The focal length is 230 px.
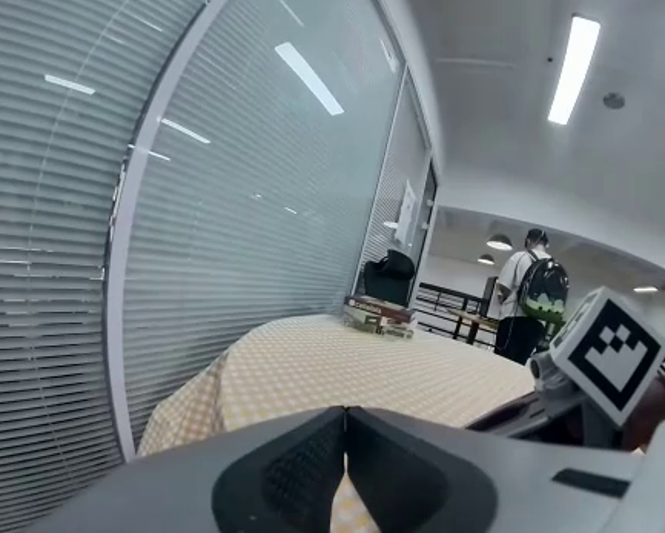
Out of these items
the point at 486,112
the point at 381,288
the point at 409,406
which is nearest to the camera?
the point at 409,406

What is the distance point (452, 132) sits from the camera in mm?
2992

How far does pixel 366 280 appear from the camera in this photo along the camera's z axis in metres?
1.30

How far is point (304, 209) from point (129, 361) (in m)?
0.69

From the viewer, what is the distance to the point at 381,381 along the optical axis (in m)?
0.40

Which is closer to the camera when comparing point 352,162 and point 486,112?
point 352,162

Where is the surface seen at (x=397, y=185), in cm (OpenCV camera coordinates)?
(44.2, -57.0, 155.7)

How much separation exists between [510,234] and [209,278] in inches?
169.76

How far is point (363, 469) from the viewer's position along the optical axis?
0.08 meters

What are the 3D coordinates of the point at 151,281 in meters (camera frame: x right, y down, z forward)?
(-0.394, 0.024, 0.431)

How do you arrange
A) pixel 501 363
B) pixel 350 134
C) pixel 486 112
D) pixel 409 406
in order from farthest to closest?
pixel 486 112
pixel 350 134
pixel 501 363
pixel 409 406

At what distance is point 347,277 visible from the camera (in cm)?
123.0

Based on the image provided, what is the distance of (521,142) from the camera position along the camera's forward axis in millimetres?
2541

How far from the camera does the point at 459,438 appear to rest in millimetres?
57

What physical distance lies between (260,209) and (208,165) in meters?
0.20

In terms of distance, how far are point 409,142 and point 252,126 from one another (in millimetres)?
1435

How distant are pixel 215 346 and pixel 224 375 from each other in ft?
1.15

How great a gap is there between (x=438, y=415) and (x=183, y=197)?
66.0 cm

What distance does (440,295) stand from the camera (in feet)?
10.32

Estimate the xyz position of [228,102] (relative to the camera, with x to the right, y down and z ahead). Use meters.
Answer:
(-0.252, -0.408, 0.490)

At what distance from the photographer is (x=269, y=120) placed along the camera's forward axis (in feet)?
1.99

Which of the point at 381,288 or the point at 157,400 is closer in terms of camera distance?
the point at 157,400
